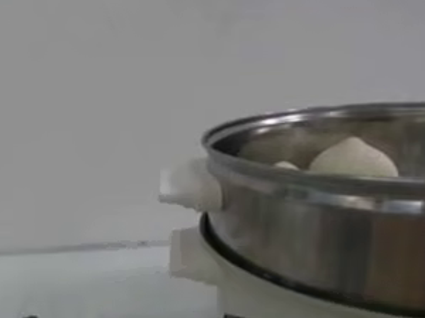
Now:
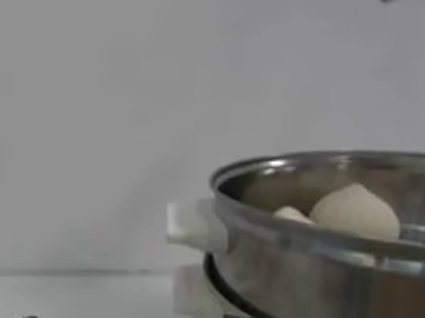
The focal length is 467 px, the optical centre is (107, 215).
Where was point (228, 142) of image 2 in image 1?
[223, 107]
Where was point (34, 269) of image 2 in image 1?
[33, 247]
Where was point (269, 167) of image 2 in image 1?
[264, 126]
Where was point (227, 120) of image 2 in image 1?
[220, 85]
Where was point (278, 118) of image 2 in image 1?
[272, 80]
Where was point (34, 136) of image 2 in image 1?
[25, 112]
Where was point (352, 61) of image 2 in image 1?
[345, 17]
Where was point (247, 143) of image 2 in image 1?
[242, 108]
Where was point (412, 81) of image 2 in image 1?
[409, 34]
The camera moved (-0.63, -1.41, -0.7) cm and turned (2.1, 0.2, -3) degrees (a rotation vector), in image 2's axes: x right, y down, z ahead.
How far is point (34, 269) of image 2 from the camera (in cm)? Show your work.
Same point in image 1: (33, 247)
Lens distortion: small
With the camera's turn undone = (33, 247) rotated by (-2.1, -0.2, 3) degrees = (29, 260)
Disparity in y = 260 − 269 = -9 px, too small to triangulate
Depth by eye ≈ 74.5 cm
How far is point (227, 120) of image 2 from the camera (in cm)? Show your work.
Same point in image 1: (220, 85)
Lens distortion: small
With the camera's turn undone = (220, 85) rotated by (-2.1, -0.2, 3) degrees = (223, 109)
Disparity in y = 109 − 120 = -11 px
Pixels from centre = 109 − 215 = -106 px
Depth = (focal length × move down − pixels from centre × move ahead) / disparity = (467 × (-1.41) − (-106) × (-0.7)) / (-11) = (-658.47 − 74.2) / (-11) = -732.67 / (-11) = 66.6 cm
